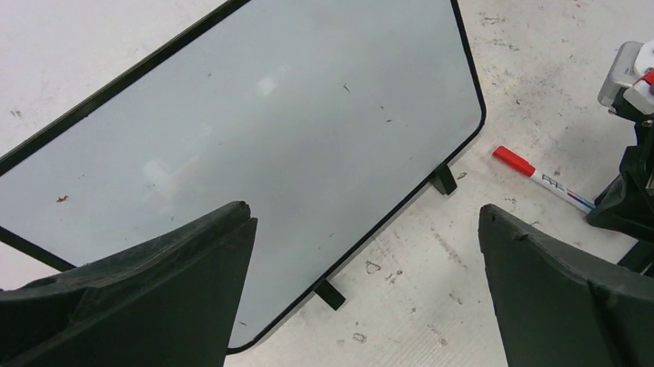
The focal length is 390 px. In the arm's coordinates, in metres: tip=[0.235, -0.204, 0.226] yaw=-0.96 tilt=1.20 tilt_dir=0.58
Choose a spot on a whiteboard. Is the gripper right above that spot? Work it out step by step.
Whiteboard: pixel (297, 111)
Going straight down, the gripper lands at: (354, 259)
Error right in the image ≈ -0.040 m
Error up in the image ≈ 0.081 m
Image right, in the arm's axes = (cos(yaw), sin(yaw)) = (cos(-0.96), sin(-0.96)) = (0.574, -0.819)
Image up, in the arm's axes = (-sin(yaw), cos(yaw)) = (0.819, 0.574)
Move = error right × image right + error up × image up = -0.040 × (0.574, -0.819) + 0.081 × (0.819, 0.574) = (0.043, 0.079) m
New position = tip + move = (0.235, -0.204) + (0.043, 0.079) = (0.278, -0.125) m
Distance to move = √(0.043² + 0.079²) = 0.090 m
Lined up (within 0.02 m)? 0.090 ≥ 0.02, so no
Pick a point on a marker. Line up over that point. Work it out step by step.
Marker: pixel (503, 153)
Going straight down, the gripper lands at: (354, 259)
Error right in the image ≈ 0.142 m
Error up in the image ≈ 0.102 m
Image right, in the arm's axes = (cos(yaw), sin(yaw)) = (cos(-0.96), sin(-0.96)) = (0.574, -0.819)
Image up, in the arm's axes = (-sin(yaw), cos(yaw)) = (0.819, 0.574)
Move = error right × image right + error up × image up = 0.142 × (0.574, -0.819) + 0.102 × (0.819, 0.574) = (0.165, -0.058) m
New position = tip + move = (0.235, -0.204) + (0.165, -0.058) = (0.400, -0.262) m
Distance to move = √(0.165² + (-0.058)²) = 0.175 m
Lined up already (within 0.02 m)? 0.175 ≥ 0.02, so no
